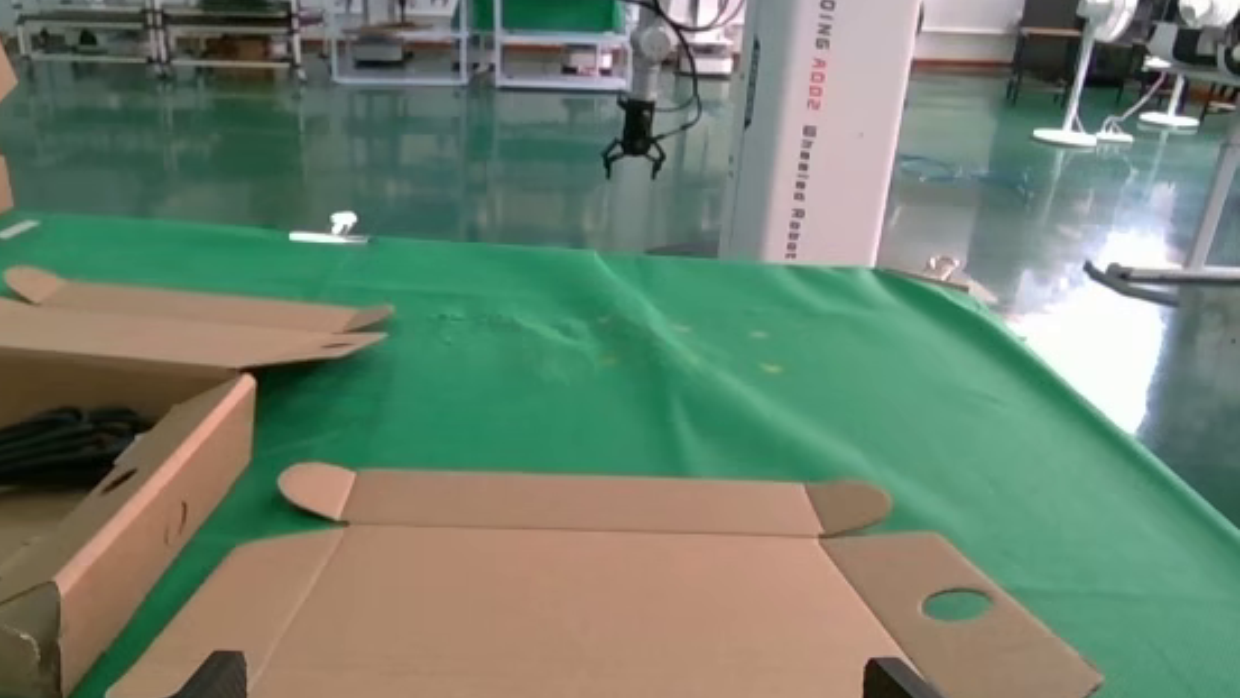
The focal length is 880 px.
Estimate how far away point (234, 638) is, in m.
0.315
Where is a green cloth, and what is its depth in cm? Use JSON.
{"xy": [702, 384], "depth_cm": 55.3}
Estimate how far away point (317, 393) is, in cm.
52.3
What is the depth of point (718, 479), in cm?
44.6
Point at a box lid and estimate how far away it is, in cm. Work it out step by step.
Pixel: (566, 618)
Opposite edges: (196, 592), (1059, 635)
Apparent size = sqrt((1059 - 196)**2 + (635 - 592)**2) = 864 px
Actual size ~ 33.5 cm
Depth = focal length * actual size / apparent size = 880 * 33.5 / 864 = 34.1 cm
